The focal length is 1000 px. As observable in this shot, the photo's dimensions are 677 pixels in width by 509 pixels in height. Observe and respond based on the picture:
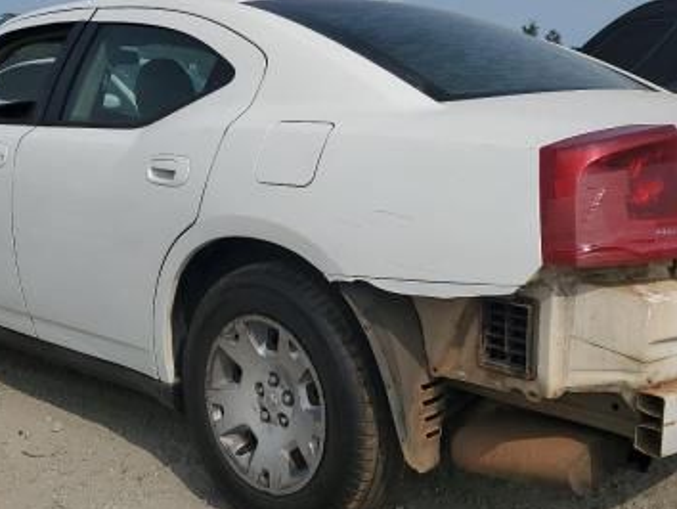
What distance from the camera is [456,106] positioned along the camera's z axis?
271 cm

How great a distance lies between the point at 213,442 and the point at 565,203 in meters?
1.44

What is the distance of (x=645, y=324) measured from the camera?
2.30 metres

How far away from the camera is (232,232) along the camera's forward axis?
9.49ft

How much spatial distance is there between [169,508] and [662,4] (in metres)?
5.46

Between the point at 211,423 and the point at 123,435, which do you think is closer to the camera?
the point at 211,423

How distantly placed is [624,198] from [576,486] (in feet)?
2.44

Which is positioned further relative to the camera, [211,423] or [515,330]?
[211,423]

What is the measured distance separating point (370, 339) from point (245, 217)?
0.52 m

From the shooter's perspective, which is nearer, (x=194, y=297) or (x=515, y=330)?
(x=515, y=330)

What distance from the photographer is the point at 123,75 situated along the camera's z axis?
3538 mm

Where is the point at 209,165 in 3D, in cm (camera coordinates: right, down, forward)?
(-38, -26, 299)

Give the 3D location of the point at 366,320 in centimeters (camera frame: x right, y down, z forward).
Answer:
(7, 17, 263)

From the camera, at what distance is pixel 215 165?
297 cm

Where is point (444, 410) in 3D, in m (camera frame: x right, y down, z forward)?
(0.29, 0.42, 2.72)

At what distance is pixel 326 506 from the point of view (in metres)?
2.82

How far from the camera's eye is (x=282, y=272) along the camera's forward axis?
9.32ft

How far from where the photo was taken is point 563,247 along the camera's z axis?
7.41 ft

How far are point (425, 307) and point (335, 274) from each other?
0.26 meters

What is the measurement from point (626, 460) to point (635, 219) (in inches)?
27.1

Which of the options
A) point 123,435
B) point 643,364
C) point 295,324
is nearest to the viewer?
point 643,364

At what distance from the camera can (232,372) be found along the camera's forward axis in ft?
10.2

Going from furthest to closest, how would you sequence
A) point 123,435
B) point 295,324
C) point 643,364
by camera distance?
1. point 123,435
2. point 295,324
3. point 643,364
